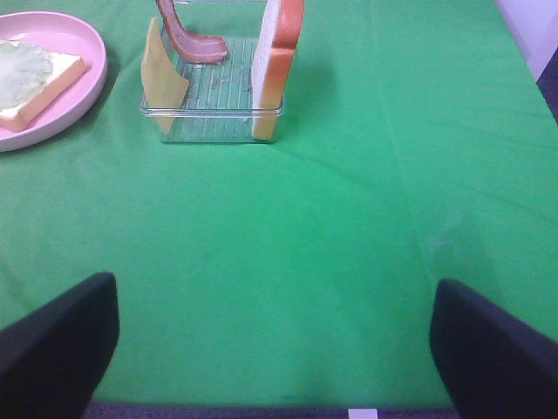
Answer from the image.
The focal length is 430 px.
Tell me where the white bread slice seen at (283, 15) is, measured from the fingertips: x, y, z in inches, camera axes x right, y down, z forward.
(0.1, -6.7, 8.7)
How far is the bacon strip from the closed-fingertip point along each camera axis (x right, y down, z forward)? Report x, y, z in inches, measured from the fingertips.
(-3.8, -7.8, 15.2)
